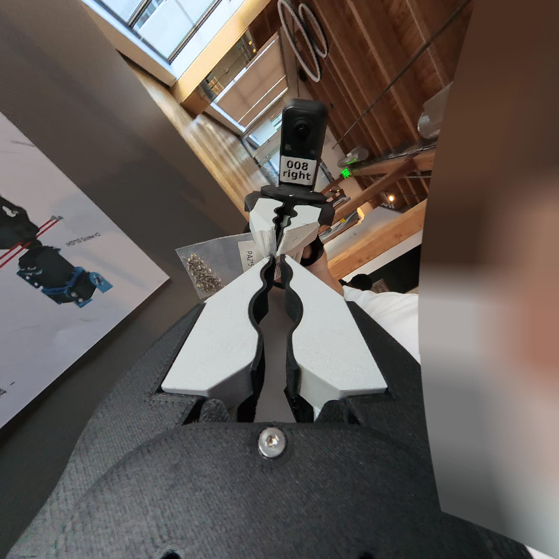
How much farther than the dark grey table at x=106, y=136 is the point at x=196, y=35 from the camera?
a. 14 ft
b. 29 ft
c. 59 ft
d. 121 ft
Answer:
a. 14 ft
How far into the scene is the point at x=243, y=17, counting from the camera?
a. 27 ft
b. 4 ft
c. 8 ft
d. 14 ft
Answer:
d. 14 ft
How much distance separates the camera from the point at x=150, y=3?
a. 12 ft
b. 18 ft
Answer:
a. 12 ft
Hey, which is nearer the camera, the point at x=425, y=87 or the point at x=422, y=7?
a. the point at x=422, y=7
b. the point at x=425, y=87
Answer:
a. the point at x=422, y=7
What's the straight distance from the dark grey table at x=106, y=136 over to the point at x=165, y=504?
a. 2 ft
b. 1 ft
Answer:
b. 1 ft
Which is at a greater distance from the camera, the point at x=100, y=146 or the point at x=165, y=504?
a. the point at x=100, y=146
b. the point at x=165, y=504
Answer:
a. the point at x=100, y=146
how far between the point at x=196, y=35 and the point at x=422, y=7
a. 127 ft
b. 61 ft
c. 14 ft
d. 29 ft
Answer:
c. 14 ft
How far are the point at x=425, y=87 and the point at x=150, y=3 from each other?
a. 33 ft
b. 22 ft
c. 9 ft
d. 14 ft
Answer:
d. 14 ft
